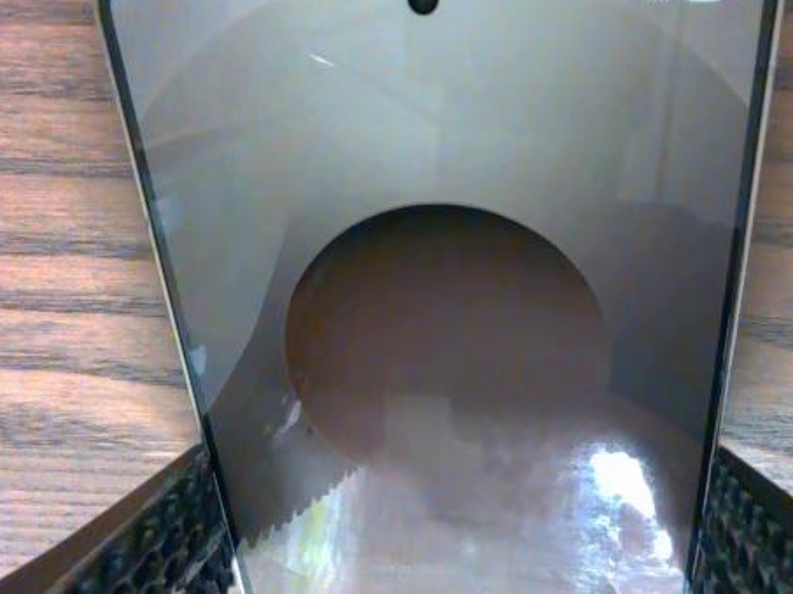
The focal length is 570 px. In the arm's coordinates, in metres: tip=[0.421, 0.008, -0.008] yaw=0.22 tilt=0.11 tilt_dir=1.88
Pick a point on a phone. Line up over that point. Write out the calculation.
Phone: at (436, 226)
Where the gripper would land: (470, 480)
Offset right in the image ≈ -0.005 m
Offset up in the image ≈ 0.045 m
Image right, in the arm's axes = (cos(yaw), sin(yaw)) = (cos(0.22), sin(0.22)) = (0.976, 0.218)
Image up, in the arm's axes = (-sin(yaw), cos(yaw)) = (-0.218, 0.976)
Move = offset right × image right + offset up × image up = -0.005 × (0.976, 0.218) + 0.045 × (-0.218, 0.976) = (-0.015, 0.043) m
Target = tip + move = (0.421, 0.008) + (-0.015, 0.043) = (0.406, 0.051) m
Distance to move = √((-0.015)² + 0.043²) = 0.046 m
Already lined up (within 0.02 m)? 0.046 ≥ 0.02, so no
